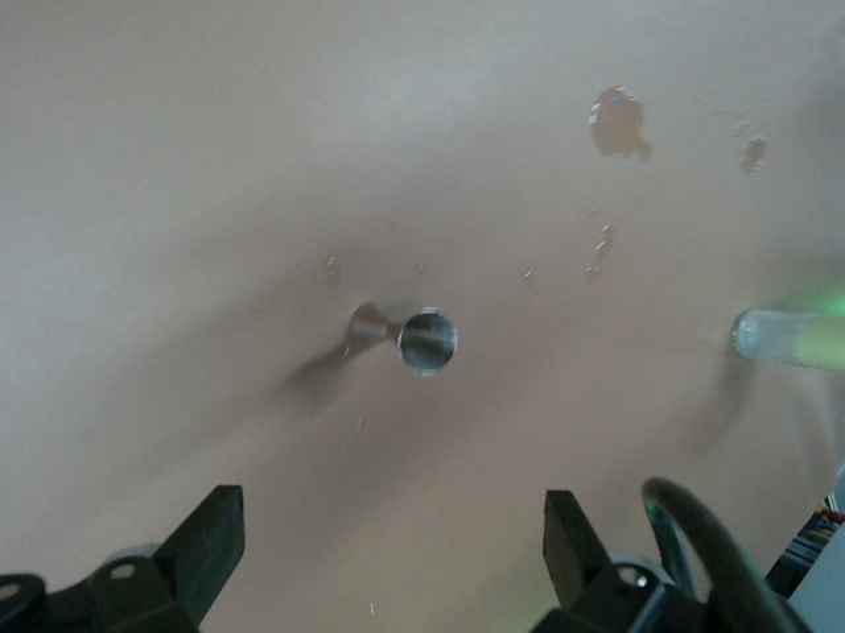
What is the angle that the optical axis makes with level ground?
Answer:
63 deg
